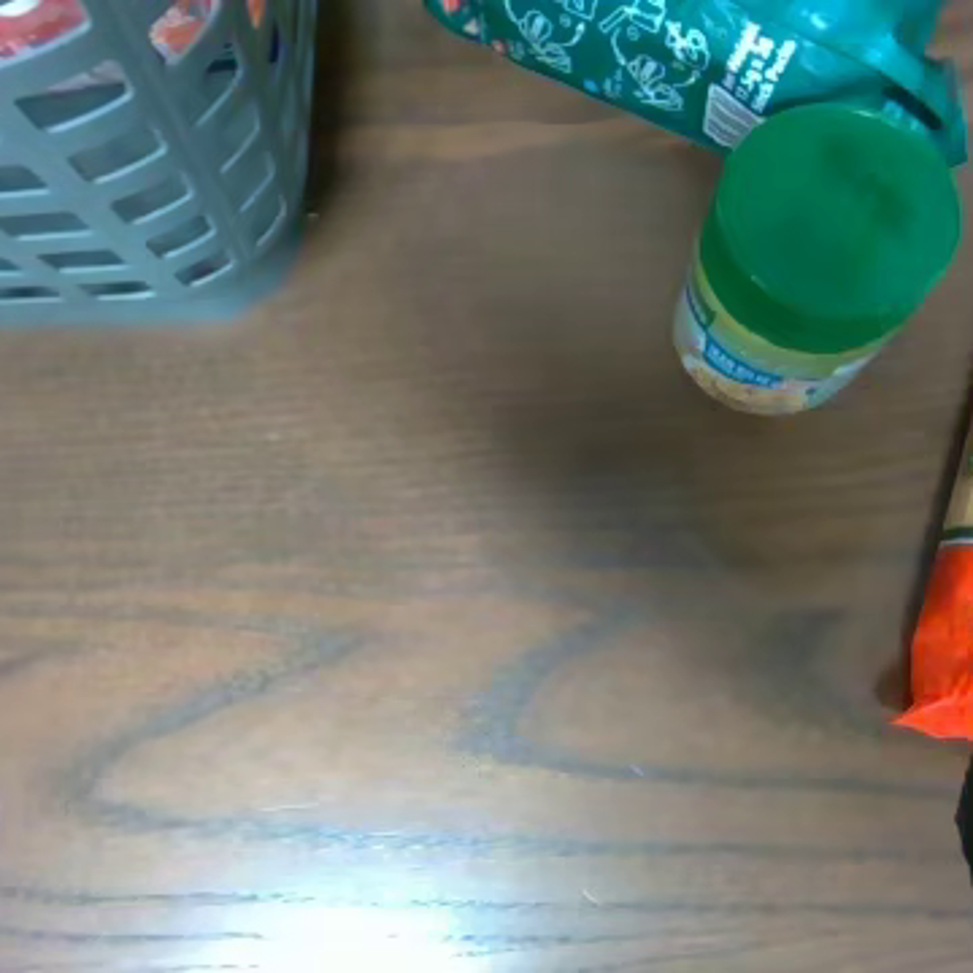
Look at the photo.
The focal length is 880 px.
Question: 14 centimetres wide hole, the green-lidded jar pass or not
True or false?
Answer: True.

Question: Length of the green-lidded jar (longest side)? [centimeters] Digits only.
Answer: 9.4

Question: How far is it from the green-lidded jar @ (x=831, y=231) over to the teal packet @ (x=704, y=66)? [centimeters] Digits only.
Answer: 8.7

